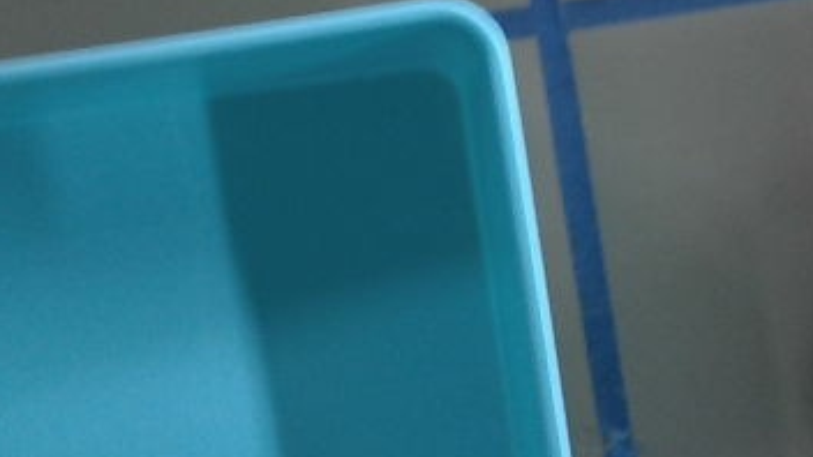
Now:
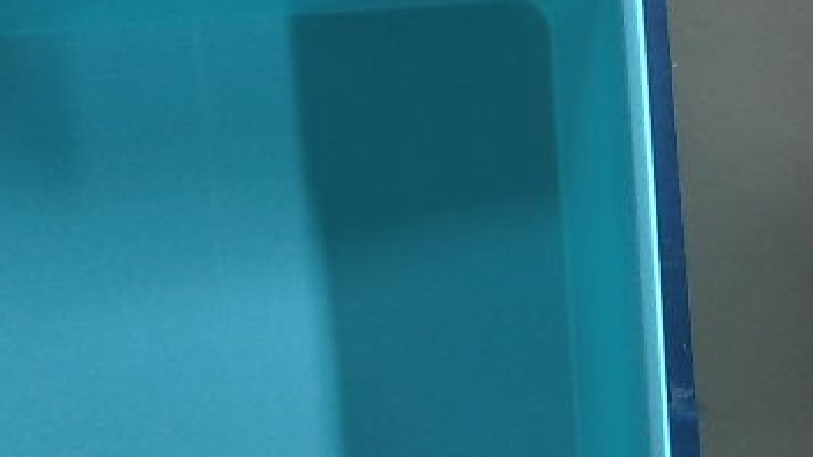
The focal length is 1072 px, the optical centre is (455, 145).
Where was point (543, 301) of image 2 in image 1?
[477, 356]
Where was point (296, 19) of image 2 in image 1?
[217, 102]
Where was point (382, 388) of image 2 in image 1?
[327, 453]
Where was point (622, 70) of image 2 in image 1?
[502, 150]
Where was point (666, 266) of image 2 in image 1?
[593, 314]
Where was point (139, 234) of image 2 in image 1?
[81, 320]
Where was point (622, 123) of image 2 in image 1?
[508, 200]
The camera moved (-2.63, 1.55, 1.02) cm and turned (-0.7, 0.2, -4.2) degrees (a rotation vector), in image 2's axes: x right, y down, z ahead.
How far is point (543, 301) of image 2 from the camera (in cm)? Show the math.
Match in image 1: (477, 356)
Lens distortion: small
With the camera's turn undone = (477, 356) rotated by (0.7, -0.2, 4.2) degrees = (458, 343)
Shift in x = 458 - 543 = -85 px
Pixels from centre = 458 - 455 = 3 px
Depth = (focal length · move right - pixels from centre · move ahead) / shift = (1072 · (-2.63) - 3 · 1.02) / (-85) = (-2819.36 - 3.06) / (-85) = -2822.42 / (-85) = 33.2 cm
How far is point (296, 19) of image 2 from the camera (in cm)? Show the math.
Match in image 1: (217, 102)
Lens distortion: small
With the camera's turn undone = (217, 102) rotated by (0.7, -0.2, 4.2) degrees = (217, 71)
Shift in x = 217 - 296 = -79 px
Pixels from centre = 217 - 455 = -238 px
Depth = (focal length · move right - pixels from centre · move ahead) / shift = (1072 · (-2.63) - (-238) · 1.02) / (-79) = (-2819.36 - (-242.76)) / (-79) = -2576.6 / (-79) = 32.6 cm
